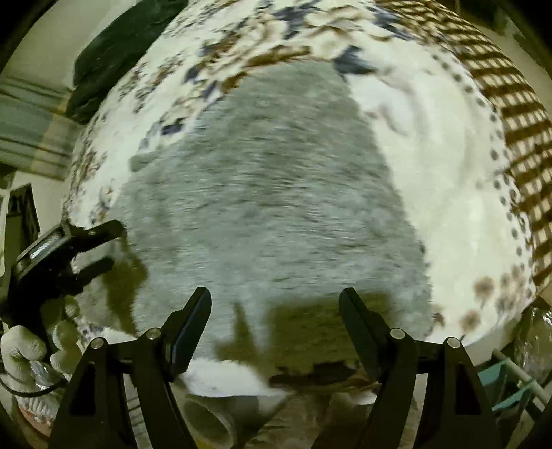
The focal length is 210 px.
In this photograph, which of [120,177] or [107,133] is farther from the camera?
[107,133]

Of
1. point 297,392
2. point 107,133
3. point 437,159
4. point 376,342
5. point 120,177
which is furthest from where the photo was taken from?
point 107,133

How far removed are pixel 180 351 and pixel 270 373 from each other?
194 mm

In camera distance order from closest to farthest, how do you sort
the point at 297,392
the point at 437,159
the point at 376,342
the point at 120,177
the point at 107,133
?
1. the point at 376,342
2. the point at 437,159
3. the point at 297,392
4. the point at 120,177
5. the point at 107,133

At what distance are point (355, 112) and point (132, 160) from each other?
298mm

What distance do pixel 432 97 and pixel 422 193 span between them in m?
0.11

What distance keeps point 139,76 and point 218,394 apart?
964 mm

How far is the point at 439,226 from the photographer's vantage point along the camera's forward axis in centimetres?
15.3

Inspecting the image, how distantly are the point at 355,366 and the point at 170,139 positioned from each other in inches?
15.77

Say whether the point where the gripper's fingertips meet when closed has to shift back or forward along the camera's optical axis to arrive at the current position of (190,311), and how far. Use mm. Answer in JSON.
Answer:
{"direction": "back", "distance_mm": 40}

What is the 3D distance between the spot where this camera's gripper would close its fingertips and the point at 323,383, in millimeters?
156

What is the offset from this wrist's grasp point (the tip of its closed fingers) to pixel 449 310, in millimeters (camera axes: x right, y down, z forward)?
(166, 36, 12)

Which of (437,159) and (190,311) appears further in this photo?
(437,159)

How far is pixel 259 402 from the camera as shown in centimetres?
53.6

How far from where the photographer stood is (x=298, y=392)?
208 millimetres

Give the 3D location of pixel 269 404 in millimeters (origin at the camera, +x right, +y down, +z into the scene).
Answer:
(-15, 547, 522)

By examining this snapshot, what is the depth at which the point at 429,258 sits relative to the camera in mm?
156

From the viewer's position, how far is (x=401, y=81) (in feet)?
0.51

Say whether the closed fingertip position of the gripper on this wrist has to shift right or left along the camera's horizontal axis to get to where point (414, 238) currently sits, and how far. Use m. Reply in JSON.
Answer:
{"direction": "right", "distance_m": 0.125}

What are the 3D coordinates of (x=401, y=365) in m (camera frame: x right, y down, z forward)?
(0.042, 0.043, 0.051)

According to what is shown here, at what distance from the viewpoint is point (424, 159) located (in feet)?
0.50

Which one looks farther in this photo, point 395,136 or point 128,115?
point 128,115

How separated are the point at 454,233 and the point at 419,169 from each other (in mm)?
71

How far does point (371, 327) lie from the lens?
0.08 m

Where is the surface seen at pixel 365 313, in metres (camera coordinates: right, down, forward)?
(0.043, 0.037, 0.088)

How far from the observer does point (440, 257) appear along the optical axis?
15.2cm

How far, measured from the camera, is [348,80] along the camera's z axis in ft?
0.59
